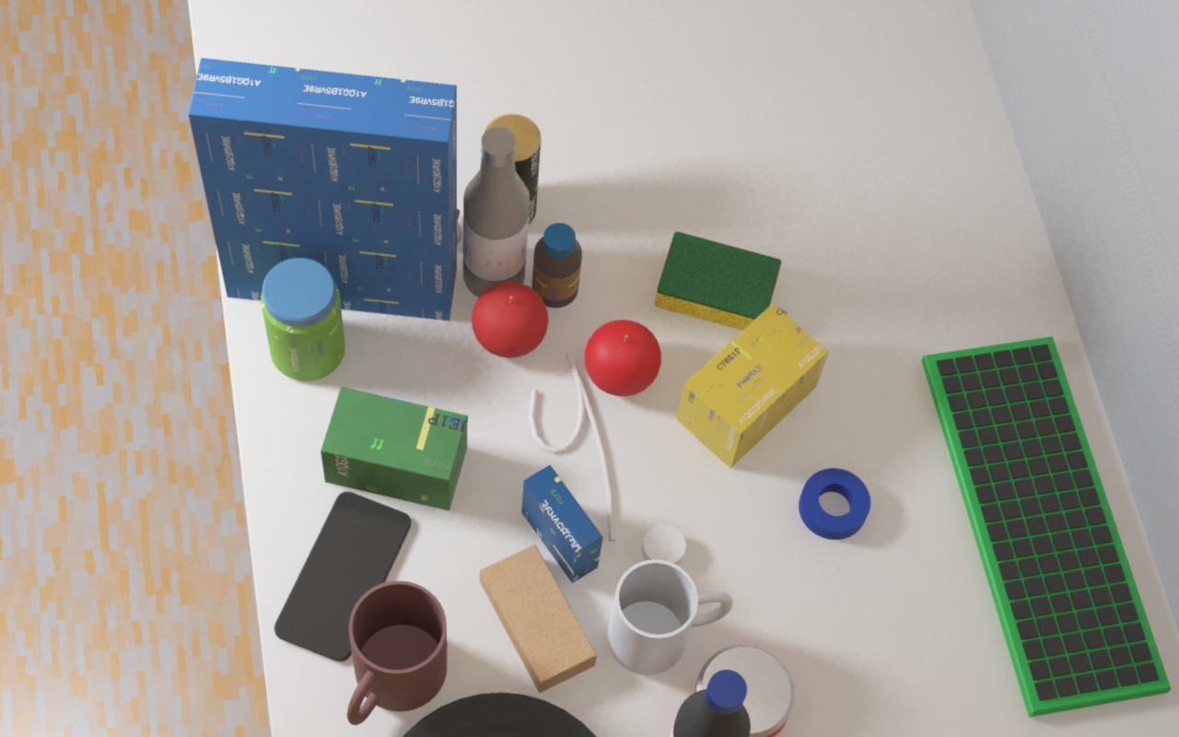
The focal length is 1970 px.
the mug @ (658, 611) observed depth:
1.8m.
less depth (the spot at pixel (398, 21) vs the box @ (331, 181)):
The box @ (331, 181).
camera-to-spot at pixel (275, 324) distance:
1.8m.
estimated depth of the spot at pixel (713, 730):
1.5m.
the bottle @ (557, 265) depth value:
1.8m.
range to the spot at pixel (8, 444):
2.5m.
the spot at pixel (1058, 438) depth (from camera):
1.8m.
